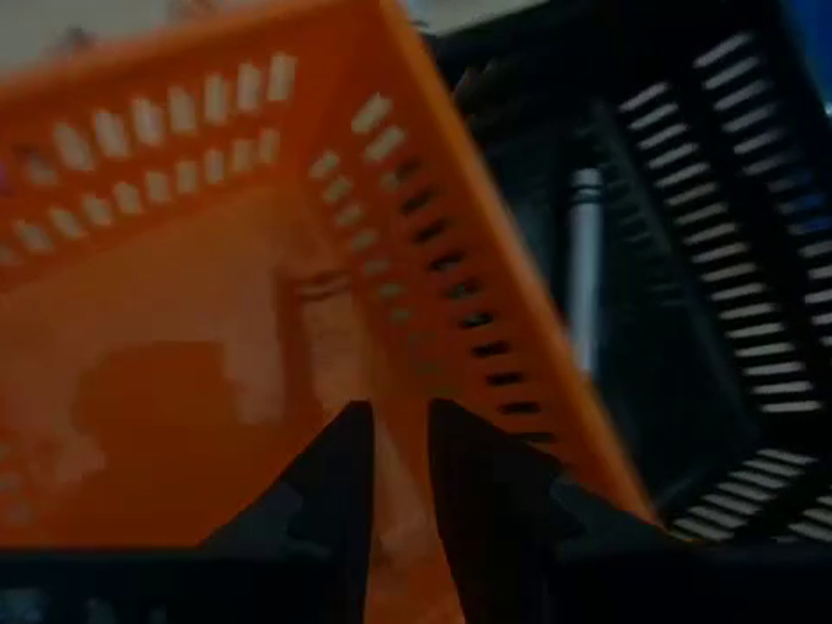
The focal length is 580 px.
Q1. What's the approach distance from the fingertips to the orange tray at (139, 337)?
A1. 3.4 cm

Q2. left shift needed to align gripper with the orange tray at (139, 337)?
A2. yes

